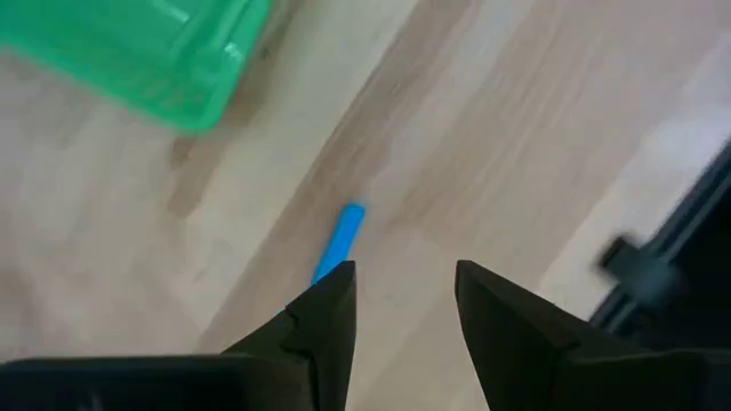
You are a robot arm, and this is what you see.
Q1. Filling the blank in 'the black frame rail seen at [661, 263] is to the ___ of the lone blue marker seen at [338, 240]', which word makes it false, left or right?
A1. left

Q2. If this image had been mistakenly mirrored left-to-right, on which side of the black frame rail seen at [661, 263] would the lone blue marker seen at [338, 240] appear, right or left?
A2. right

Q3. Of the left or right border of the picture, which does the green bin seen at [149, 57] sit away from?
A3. right

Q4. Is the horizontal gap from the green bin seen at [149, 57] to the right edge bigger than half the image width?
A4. yes

